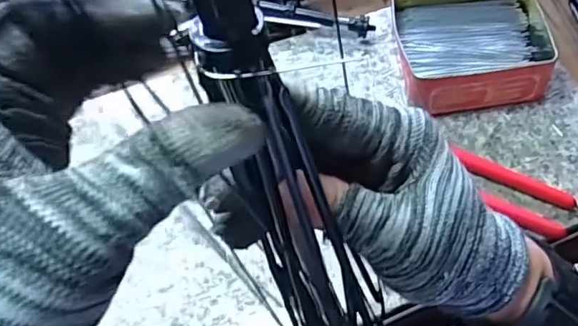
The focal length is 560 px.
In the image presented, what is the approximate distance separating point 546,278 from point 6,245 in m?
0.20

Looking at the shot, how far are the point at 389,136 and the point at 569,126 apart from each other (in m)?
0.28

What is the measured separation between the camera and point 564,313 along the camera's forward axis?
237mm

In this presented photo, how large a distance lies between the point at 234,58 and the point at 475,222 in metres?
0.12

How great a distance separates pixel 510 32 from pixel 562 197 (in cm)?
15.3

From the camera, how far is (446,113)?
1.450ft

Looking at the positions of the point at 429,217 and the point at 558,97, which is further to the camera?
the point at 558,97

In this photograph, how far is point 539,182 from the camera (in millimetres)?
397

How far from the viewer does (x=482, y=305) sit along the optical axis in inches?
9.43

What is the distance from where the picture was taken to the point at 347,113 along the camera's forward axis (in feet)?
0.67

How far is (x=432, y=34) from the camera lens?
1.492 feet

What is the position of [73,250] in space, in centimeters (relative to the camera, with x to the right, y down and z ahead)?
(-4.9, 2.0, 14.6)

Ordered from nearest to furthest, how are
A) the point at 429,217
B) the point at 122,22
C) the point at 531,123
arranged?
the point at 122,22 < the point at 429,217 < the point at 531,123

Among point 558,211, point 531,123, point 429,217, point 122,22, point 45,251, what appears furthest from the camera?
point 531,123

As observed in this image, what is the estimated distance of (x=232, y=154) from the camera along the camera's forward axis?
0.515 feet

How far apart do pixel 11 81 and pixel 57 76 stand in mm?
12

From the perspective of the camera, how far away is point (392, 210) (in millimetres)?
209

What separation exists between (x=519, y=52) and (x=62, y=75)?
1.180ft

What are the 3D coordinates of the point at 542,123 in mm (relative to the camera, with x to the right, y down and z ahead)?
(205, -31, 425)

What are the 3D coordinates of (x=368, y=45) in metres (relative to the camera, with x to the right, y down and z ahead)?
(0.072, -0.105, 0.492)

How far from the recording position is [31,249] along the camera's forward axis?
14.5cm

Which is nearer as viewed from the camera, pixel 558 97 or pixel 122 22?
pixel 122 22

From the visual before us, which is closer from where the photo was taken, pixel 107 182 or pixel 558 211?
pixel 107 182
